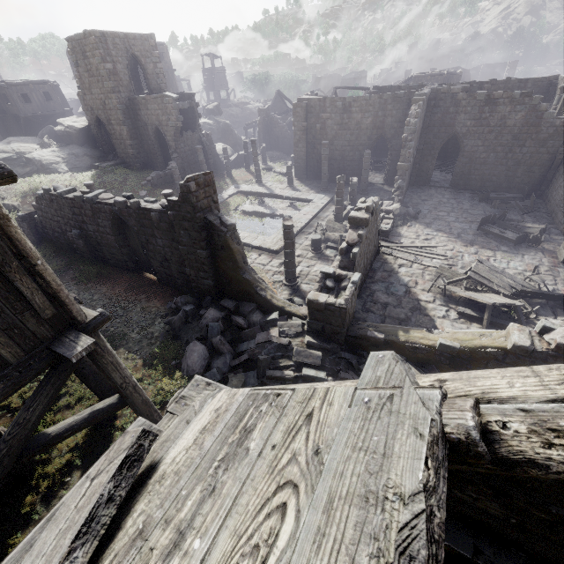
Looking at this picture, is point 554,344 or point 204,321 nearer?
point 554,344

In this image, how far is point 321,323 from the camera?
9.68 m

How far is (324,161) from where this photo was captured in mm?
23672

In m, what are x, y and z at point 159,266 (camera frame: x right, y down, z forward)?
(-5.84, -0.73, 13.41)

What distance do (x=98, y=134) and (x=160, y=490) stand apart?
119ft

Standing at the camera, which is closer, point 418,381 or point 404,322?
point 418,381

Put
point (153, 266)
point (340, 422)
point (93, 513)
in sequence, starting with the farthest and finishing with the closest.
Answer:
point (153, 266) > point (93, 513) > point (340, 422)

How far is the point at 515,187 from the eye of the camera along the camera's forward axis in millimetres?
21172

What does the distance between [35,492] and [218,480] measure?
8.50m

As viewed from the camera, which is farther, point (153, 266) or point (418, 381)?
point (153, 266)

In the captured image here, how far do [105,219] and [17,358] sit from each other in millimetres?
10384

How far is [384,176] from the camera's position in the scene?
25125 mm

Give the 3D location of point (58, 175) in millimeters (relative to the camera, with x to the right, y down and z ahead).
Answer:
(-19867, -9443, 25078)

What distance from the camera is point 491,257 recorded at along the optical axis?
14773mm

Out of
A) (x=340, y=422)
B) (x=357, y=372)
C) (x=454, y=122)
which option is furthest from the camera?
(x=454, y=122)

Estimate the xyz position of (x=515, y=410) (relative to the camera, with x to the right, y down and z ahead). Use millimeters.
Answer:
(957, 524, 1153)

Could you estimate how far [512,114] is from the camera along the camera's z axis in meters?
19.1

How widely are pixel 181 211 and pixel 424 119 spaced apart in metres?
20.4

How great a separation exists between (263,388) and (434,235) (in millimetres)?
18004

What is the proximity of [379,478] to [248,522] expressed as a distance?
2.05 ft

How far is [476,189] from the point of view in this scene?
73.5 ft

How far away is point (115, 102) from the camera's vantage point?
2500 cm

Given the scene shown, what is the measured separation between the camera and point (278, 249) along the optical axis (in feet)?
53.9
